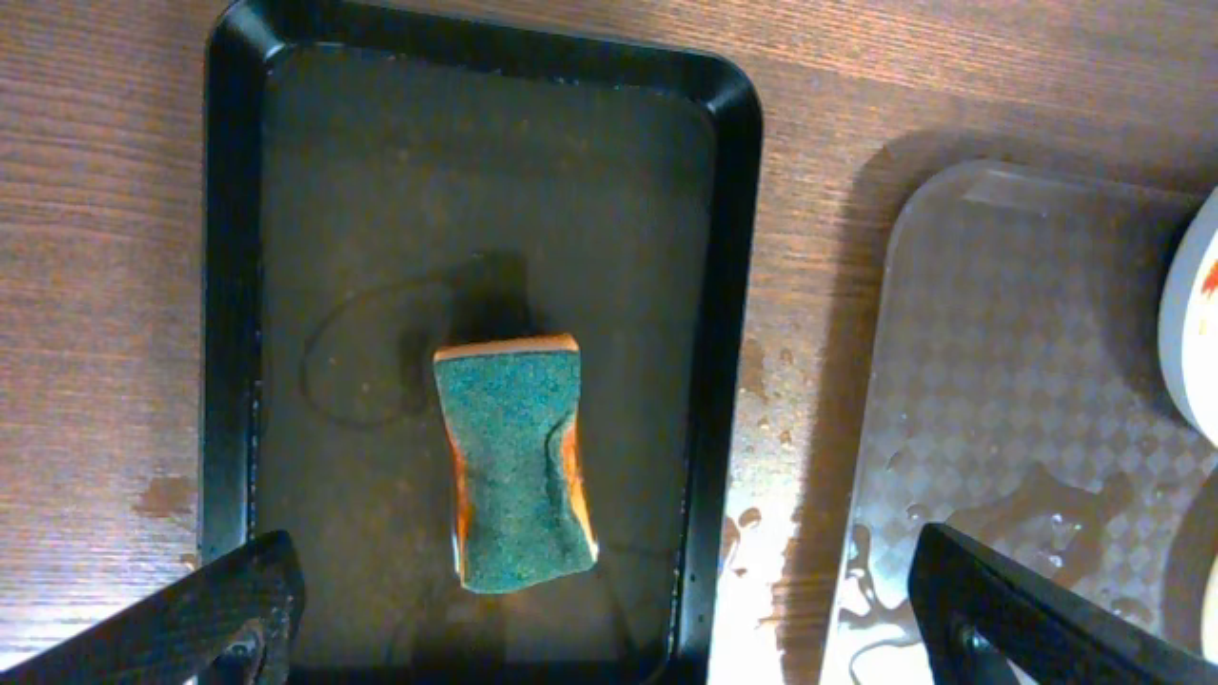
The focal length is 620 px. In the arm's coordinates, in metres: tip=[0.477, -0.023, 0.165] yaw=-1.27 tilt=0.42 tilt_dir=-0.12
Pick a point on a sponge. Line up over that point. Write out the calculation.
Sponge: at (509, 379)
Spot straight below the gripper: (541, 409)
Offset right in the picture: about -0.012 m
Offset up in the picture: about 0.011 m
Picture right, in the arm's axes = (cos(yaw), sin(yaw)) = (cos(-1.27), sin(-1.27)) = (0.296, -0.955)
Picture up, in the arm's axes = (-sin(yaw), cos(yaw)) = (0.955, 0.296)
Move = offset right * picture right + offset up * picture up = -0.012 * (0.296, -0.955) + 0.011 * (0.955, 0.296) = (0.007, 0.015) m
New position = tip + move = (0.477, -0.023) + (0.007, 0.015) = (0.484, -0.008) m
Distance to move = sqrt(0.007^2 + 0.015^2) = 0.017 m
Lined up before moving (within 0.02 m)? 0.017 < 0.02, so yes
